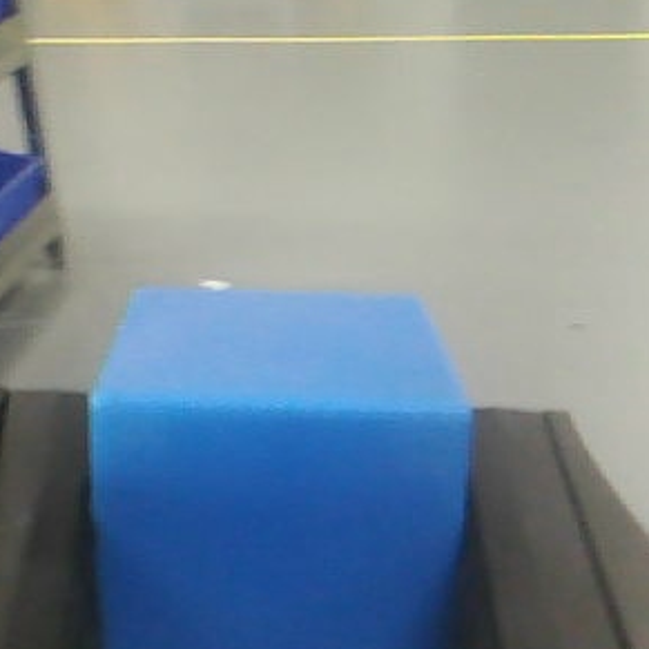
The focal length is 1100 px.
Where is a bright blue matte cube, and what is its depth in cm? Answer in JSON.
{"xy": [282, 436], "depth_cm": 9.6}
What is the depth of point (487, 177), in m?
2.66
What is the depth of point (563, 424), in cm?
10.9
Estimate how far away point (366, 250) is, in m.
2.37
